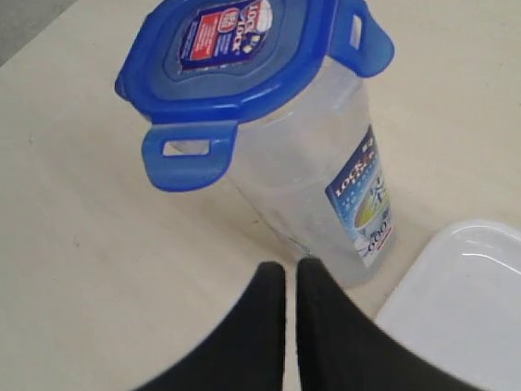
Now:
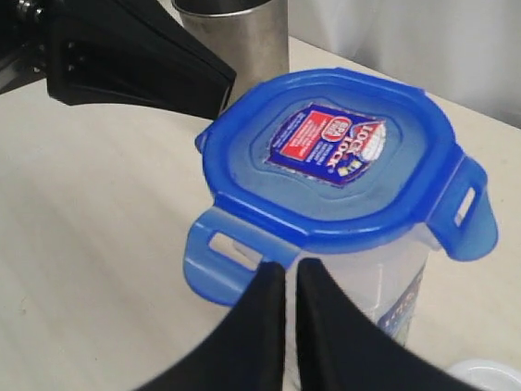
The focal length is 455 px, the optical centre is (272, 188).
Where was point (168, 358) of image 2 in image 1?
[197, 262]
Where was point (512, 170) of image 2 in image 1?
[512, 31]
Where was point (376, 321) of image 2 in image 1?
[322, 192]
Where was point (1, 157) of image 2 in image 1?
[37, 120]
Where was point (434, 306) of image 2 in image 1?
[429, 180]
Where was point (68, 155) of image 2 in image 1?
[91, 106]
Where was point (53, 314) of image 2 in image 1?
[101, 243]
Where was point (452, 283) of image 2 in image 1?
[447, 156]
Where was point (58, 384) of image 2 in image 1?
[113, 296]
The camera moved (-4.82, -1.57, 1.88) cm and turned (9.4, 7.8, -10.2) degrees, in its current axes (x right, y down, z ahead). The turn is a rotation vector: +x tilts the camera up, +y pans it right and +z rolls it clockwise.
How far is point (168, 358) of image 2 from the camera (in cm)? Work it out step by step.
Same point in image 1: (197, 262)
Lens distortion: small
With the camera's turn undone = (197, 262) rotated by (-9.4, -7.8, 10.2) degrees = (107, 324)
Shift in x = 107 - 168 = -61 px
Pixels from centre = 107 - 272 = -165 px
Depth = (focal length * move right - pixels from centre * move ahead) / shift = (455 * (-4.82) - (-165) * 1.88) / (-61) = (-2193.1 - (-310.2)) / (-61) = -1882.9 / (-61) = 30.9 cm
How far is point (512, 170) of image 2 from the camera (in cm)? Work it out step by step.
Same point in image 1: (512, 31)
Lens distortion: small
With the camera's turn undone = (512, 31) rotated by (-9.4, -7.8, 10.2) degrees = (447, 152)
Shift in x = 447 - 512 = -65 px
Pixels from centre = 447 - 272 = 175 px
Depth = (focal length * move right - pixels from centre * move ahead) / shift = (455 * (-4.82) - 175 * 1.88) / (-65) = (-2193.1 - 329) / (-65) = -2522.1 / (-65) = 38.8 cm
